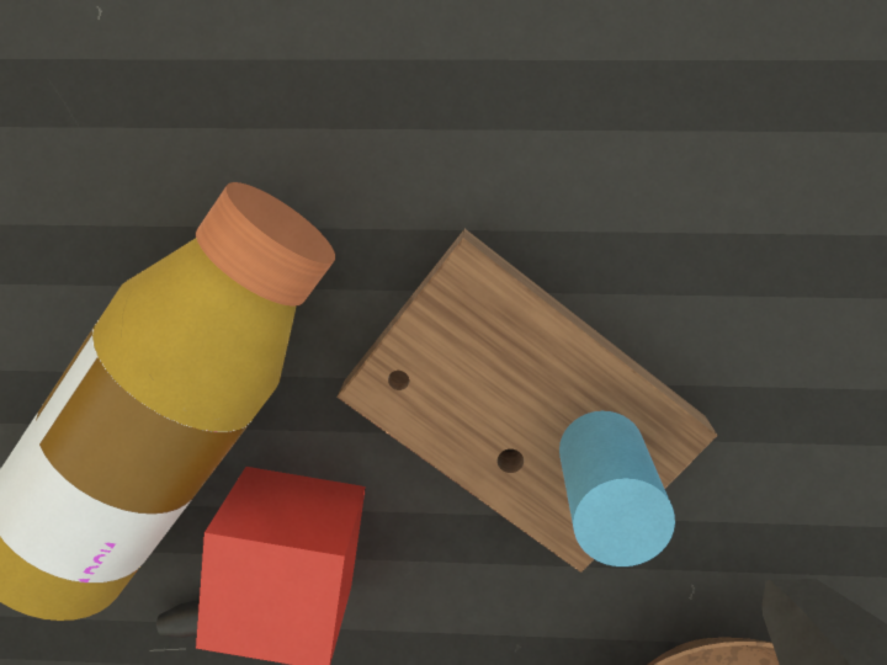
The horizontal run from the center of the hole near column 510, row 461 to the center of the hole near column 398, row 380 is 3.7 cm.
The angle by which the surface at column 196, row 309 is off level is 23°.
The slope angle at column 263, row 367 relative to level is 62°.
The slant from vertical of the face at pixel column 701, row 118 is 90°.
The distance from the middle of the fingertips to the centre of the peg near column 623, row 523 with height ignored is 5.3 cm.
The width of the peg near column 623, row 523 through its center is 2.2 cm.
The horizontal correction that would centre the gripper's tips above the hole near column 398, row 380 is 1.1 cm.
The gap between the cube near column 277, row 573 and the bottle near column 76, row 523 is 0.7 cm.
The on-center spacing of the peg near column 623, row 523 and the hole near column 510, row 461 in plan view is 2.4 cm.
